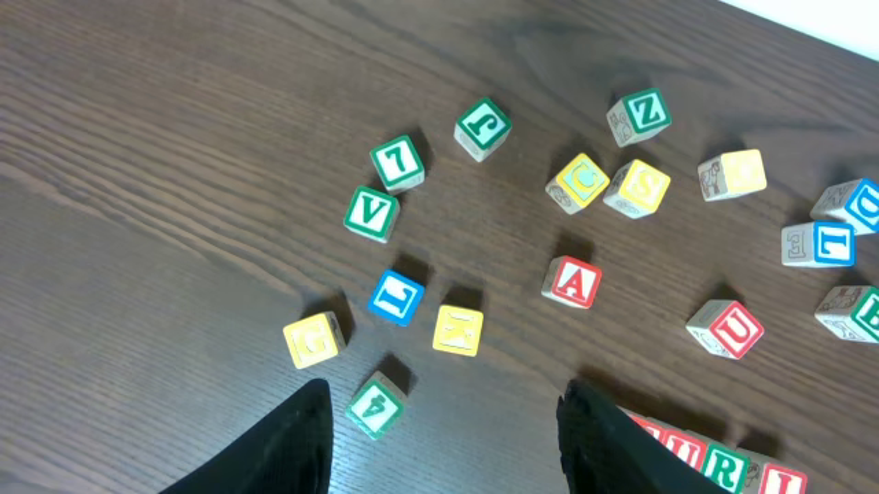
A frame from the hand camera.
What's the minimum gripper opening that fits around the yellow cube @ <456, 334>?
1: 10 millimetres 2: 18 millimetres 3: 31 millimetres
3
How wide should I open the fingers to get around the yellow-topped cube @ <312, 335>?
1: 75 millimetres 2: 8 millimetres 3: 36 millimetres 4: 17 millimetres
3
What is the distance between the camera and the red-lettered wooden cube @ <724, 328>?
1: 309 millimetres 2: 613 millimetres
1
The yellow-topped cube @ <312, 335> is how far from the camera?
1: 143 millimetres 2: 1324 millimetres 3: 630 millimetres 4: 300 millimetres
4
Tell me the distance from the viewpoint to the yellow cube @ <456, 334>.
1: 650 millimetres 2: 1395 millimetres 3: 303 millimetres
3
